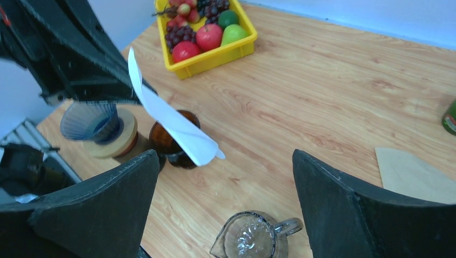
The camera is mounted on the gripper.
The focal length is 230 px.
the pitcher side-to-side offset relative to the gripper ... 4.3 centimeters right
measured fingertip distance to the filter at (x=91, y=123) ... 32.1 centimeters
TCP advance needed to reach the pitcher ... 0.6 centimeters
